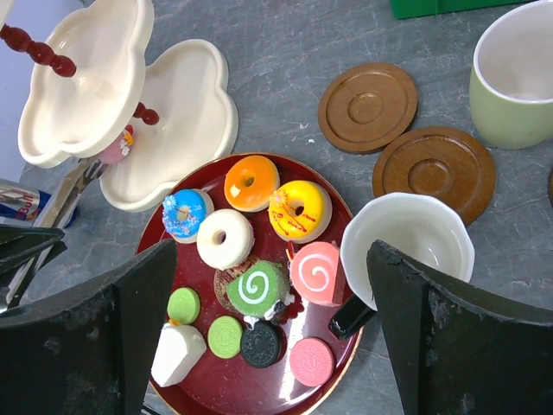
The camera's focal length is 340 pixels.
Question: Someone sharing the camera's viewpoint is told to glance toward the pale green mug. With 12 o'clock straight ahead, should they glance nearer 3 o'clock or 9 o'clock?
Answer: 3 o'clock

Question: Reading the scene right to left like a line of text, which comes first, the pale green mug or the green swirl cake?
Answer: The pale green mug

Question: If the screen darkens row by row starting at the bottom, which of the pale green mug or the pink sweet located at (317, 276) goes dark first?
Answer: The pink sweet

